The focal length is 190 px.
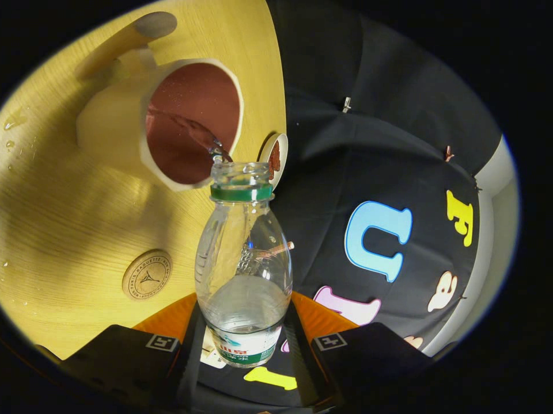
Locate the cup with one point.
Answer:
(126,123)

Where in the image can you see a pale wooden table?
(63, 241)

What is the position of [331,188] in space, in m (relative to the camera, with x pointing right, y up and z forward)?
(0.220, 0.085, 0.728)

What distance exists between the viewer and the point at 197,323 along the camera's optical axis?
0.083m

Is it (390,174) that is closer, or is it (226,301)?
(226,301)

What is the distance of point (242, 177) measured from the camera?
0.281ft

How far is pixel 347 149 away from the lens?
83.2cm

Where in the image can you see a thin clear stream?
(195, 132)

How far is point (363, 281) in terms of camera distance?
0.571 m

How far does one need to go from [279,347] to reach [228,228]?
2.251 ft

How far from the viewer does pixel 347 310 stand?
20.96 inches

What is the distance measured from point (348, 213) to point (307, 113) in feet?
2.080

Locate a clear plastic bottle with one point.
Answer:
[244, 259]

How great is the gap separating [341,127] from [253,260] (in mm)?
987

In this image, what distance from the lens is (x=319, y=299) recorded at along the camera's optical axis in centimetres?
55.3

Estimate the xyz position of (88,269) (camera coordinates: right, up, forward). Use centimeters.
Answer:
(-18.2, -7.1, 10.5)

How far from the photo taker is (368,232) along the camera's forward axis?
25.21 inches

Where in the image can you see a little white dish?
[274, 160]

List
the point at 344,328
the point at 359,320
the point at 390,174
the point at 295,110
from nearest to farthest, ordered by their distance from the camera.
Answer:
the point at 344,328, the point at 359,320, the point at 390,174, the point at 295,110

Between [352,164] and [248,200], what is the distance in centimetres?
81.2

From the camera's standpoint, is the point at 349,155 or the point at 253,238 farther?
the point at 349,155

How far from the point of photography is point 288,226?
0.667m
